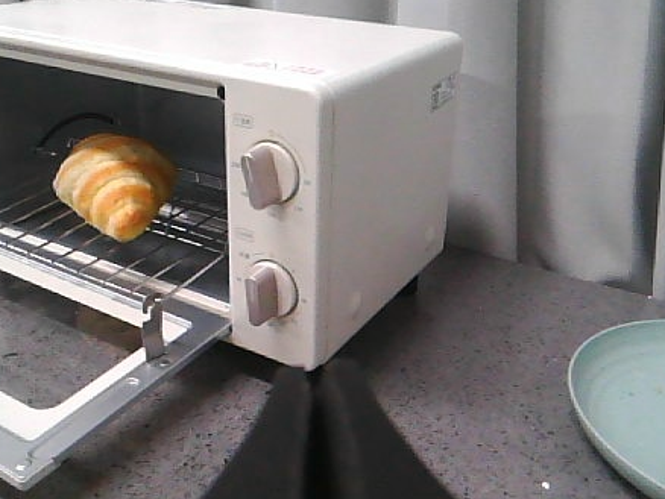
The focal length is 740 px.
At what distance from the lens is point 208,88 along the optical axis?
0.44 metres

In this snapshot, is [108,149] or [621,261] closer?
[108,149]

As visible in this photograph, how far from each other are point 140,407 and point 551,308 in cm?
32.6

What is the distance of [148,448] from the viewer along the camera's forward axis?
0.44 meters

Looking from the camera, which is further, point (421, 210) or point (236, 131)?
point (421, 210)

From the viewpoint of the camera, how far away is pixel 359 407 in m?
0.10

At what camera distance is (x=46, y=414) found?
0.41 metres

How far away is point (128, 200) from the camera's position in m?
0.51

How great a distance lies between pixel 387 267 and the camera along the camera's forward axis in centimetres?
51.9

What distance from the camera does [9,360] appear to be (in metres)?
0.51

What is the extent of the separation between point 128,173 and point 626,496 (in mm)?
373

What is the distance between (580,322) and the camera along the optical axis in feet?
1.92

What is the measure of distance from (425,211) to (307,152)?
0.567 ft

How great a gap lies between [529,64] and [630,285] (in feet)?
0.70

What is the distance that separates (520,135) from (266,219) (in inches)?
12.77

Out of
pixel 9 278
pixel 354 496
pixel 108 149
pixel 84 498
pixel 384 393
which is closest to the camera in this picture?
pixel 354 496

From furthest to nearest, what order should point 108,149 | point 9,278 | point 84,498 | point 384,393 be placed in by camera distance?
point 9,278
point 108,149
point 384,393
point 84,498

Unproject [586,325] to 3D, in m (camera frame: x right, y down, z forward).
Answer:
(0.195, 0.058, 0.580)

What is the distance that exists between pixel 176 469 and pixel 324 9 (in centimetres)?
45.3

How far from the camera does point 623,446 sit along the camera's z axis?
446 mm

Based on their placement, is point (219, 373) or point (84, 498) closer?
point (84, 498)

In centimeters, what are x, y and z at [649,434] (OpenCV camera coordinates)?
(19.0, 11.1, 45.8)

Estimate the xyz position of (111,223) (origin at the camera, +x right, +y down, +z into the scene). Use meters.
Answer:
(-0.150, -0.018, 0.502)
